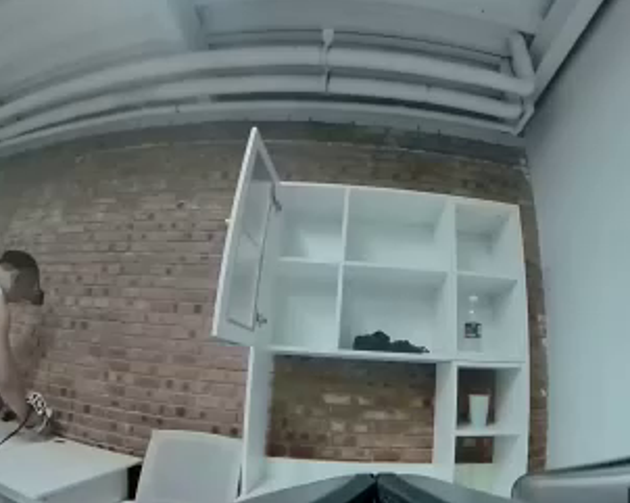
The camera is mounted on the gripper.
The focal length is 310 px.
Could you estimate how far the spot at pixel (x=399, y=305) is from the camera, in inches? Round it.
51 in or so.

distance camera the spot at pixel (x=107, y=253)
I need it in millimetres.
Roughly 1609 mm.

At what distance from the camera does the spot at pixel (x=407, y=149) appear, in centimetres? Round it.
That's 173 cm.

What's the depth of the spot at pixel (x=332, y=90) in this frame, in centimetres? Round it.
Estimated at 156 cm.

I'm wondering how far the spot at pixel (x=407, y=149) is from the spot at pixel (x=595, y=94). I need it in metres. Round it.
They're about 0.98 m apart.

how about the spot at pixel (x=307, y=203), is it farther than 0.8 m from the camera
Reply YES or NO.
YES

